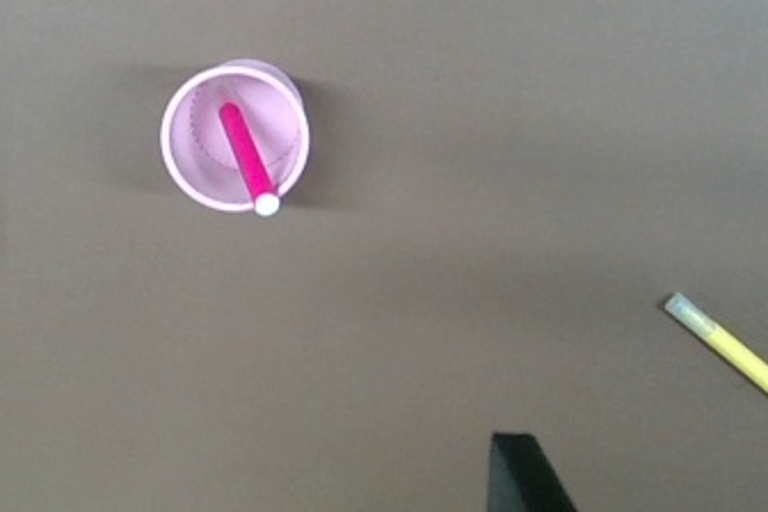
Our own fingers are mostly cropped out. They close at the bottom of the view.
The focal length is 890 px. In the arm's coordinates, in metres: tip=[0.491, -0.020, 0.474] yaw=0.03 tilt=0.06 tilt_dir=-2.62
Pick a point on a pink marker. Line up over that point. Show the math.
Pink marker: at (257, 179)
Spot straight below the gripper: (306, 164)
Error right in the picture ≈ -0.027 m
Error up in the picture ≈ 0.004 m
Picture right, in the arm's axes = (cos(yaw), sin(yaw)) = (cos(0.03), sin(0.03)) = (1.000, 0.030)
Picture up, in the arm's axes = (-sin(yaw), cos(yaw)) = (-0.030, 1.000)
Move = error right * picture right + error up * picture up = -0.027 * (1.000, 0.030) + 0.004 * (-0.030, 1.000) = (-0.027, 0.003) m
Target = tip + move = (0.491, -0.020) + (-0.027, 0.003) = (0.464, -0.017) m
Distance to move = sqrt((-0.027)^2 + 0.003^2) = 0.027 m
Lined up to begin with (within 0.02 m)? 0.027 >= 0.02, so no
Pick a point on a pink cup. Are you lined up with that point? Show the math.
Pink cup: at (200, 158)
Spot straight below the gripper: (306, 164)
Error right in the picture ≈ -0.072 m
Error up in the picture ≈ 0.009 m
Picture right, in the arm's axes = (cos(yaw), sin(yaw)) = (cos(0.03), sin(0.03)) = (1.000, 0.030)
Picture up, in the arm's axes = (-sin(yaw), cos(yaw)) = (-0.030, 1.000)
Move = error right * picture right + error up * picture up = -0.072 * (1.000, 0.030) + 0.009 * (-0.030, 1.000) = (-0.072, 0.007) m
Target = tip + move = (0.491, -0.020) + (-0.072, 0.007) = (0.419, -0.013) m
Distance to move = sqrt((-0.072)^2 + 0.007^2) = 0.072 m
Lined up (within 0.02 m)? 0.072 >= 0.02, so no
